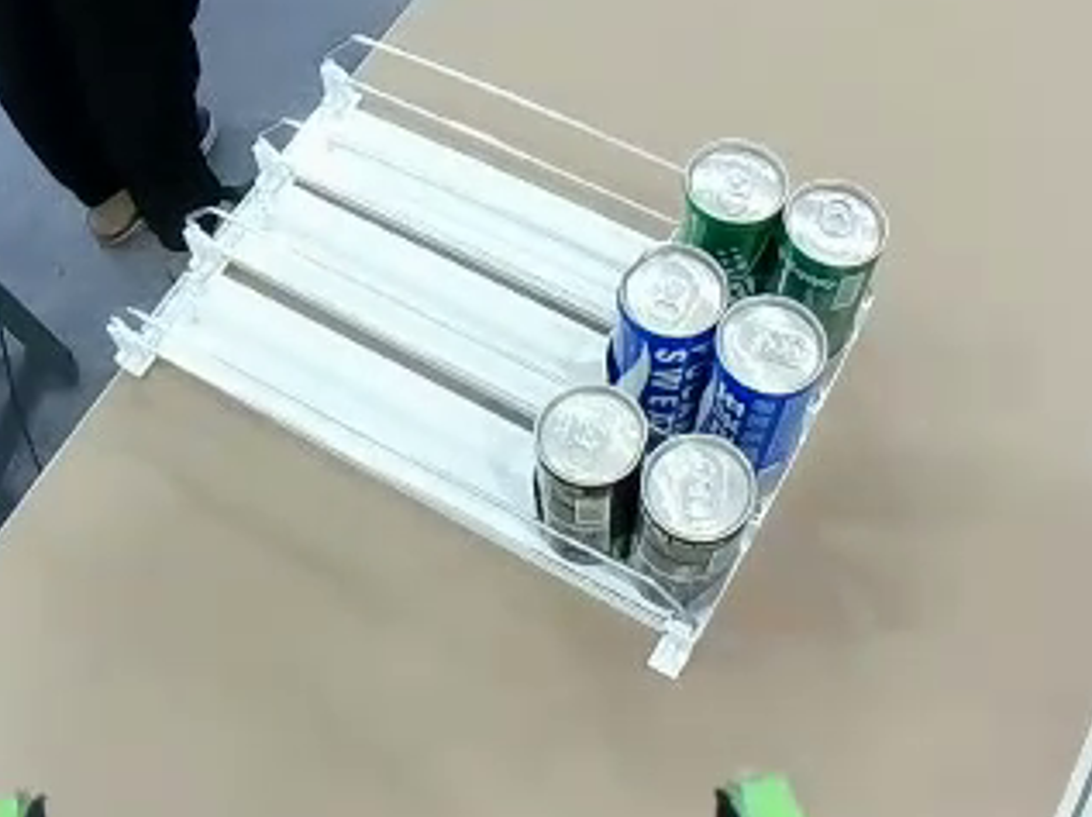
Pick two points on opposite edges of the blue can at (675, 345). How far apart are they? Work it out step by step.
Physical size ≈ 4.8 cm
Opposite edges: (613, 335), (715, 352)
Apparent size = √((715 − 613)² + (352 − 335)²) = 103 px
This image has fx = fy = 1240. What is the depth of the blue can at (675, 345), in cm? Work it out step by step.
Distance from the camera = focal length × physical size ÷ apparent size = 1240 × 4.8 ÷ 103 = 57.8 cm
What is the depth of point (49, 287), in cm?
188.5
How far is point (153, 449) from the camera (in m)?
0.724
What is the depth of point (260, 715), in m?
0.650
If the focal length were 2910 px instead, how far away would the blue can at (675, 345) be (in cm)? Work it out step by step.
Distance from the camera = focal length × physical size ÷ apparent size = 2910 × 4.8 ÷ 103 = 135.6 cm
